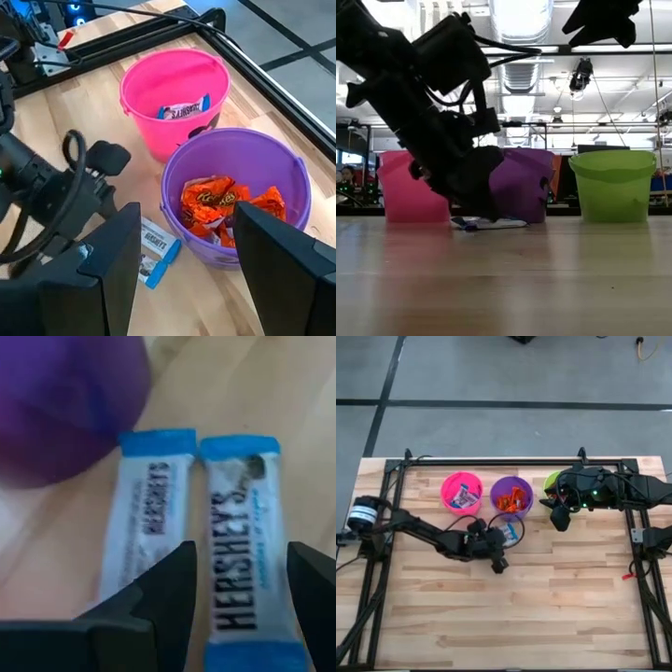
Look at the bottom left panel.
lateral move to align with the purple bucket located at (17,388) (inches; positive means right) = -2.7
gripper-frame vertical shift to the purple bucket located at (17,388) (inches; count down as positive) = -2.1
